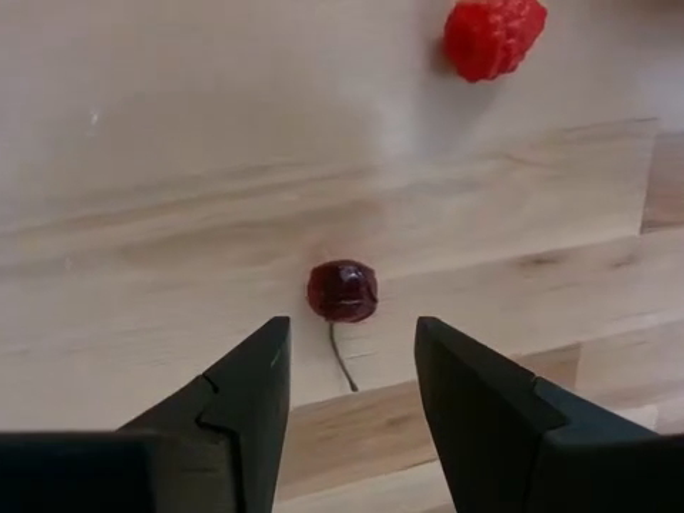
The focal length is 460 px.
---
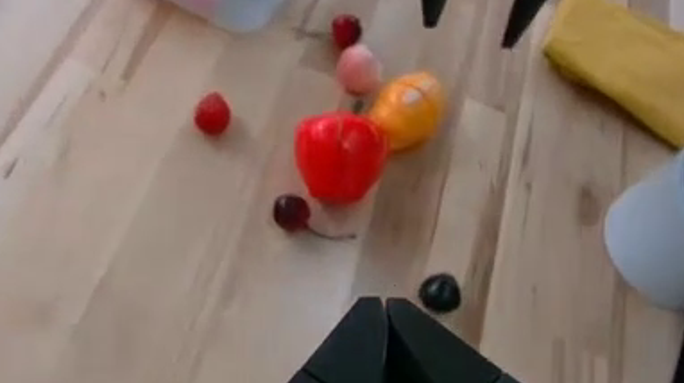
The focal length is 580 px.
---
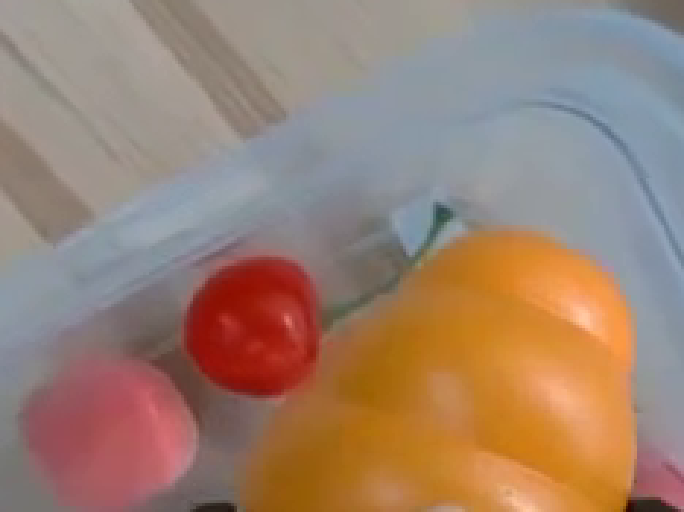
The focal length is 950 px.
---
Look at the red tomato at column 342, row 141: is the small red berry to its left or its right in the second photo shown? left
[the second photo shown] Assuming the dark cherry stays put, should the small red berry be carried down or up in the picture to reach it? down
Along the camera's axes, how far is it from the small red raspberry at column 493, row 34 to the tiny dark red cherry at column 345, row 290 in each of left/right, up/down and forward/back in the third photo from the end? left 3.8 cm, down 6.7 cm, forward 1.7 cm
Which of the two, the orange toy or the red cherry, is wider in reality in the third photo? the orange toy
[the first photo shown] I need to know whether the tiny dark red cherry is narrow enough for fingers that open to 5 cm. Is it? yes
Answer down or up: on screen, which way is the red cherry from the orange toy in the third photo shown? up
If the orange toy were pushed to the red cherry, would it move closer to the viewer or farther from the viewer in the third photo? farther
